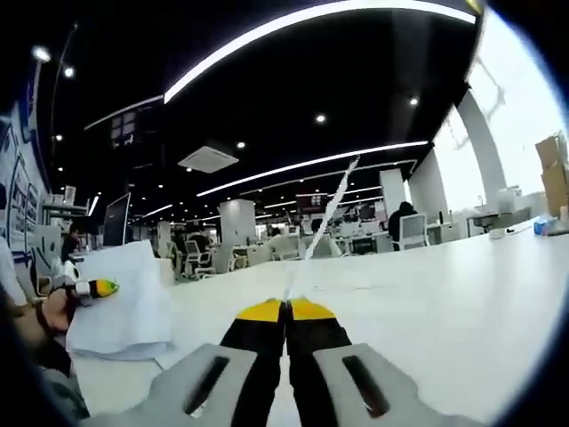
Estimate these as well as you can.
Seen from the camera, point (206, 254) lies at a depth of 4.320 m.
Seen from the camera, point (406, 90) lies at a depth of 2.013 m.
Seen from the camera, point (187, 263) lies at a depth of 4.170 m.
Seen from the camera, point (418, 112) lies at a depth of 2.514 m.
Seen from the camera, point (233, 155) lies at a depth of 3.493 m.
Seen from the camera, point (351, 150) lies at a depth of 4.093 m.
